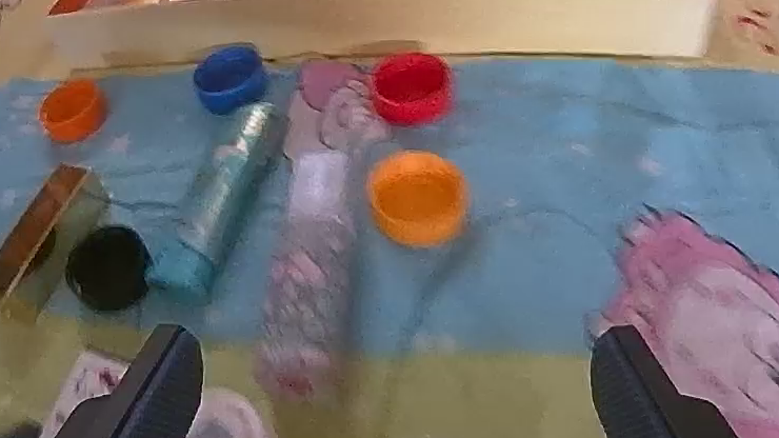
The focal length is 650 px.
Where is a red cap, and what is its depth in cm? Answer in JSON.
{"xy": [411, 84], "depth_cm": 24.9}
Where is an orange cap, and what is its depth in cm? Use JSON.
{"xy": [416, 194], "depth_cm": 20.8}
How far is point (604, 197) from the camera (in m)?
0.206
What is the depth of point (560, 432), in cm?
15.6
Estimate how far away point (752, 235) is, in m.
0.189
